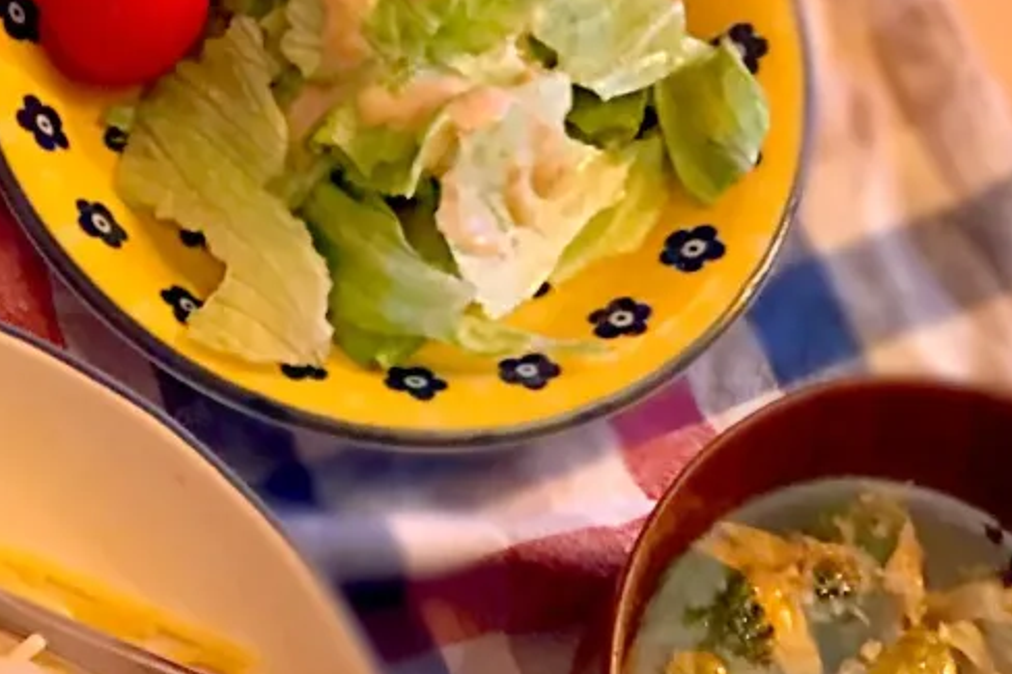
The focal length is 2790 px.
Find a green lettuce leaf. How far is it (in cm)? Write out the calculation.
Position in the image: (231, 198)
Opposite edges: (193, 61), (280, 359)
Apparent size = √((280 − 193)² + (359 − 61)²) = 310 px
Real size ≈ 5.3 cm
Distance = focal length × real size ÷ apparent size = 2790 × 5.3 ÷ 310 = 47.7 cm
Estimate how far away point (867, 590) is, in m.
0.445
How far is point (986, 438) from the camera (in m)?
0.437
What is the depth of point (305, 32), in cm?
49.1
